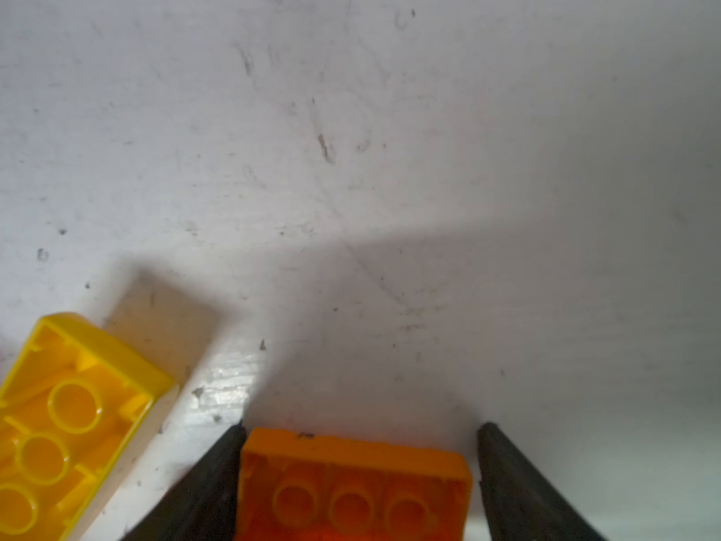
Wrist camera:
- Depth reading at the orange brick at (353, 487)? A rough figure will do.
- 3 inches
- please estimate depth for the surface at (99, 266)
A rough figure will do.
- 4 inches
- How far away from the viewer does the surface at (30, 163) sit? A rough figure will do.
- 3 inches
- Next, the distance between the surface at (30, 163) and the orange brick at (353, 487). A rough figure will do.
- 5 inches
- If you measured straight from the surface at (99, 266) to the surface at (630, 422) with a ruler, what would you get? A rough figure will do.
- 7 inches
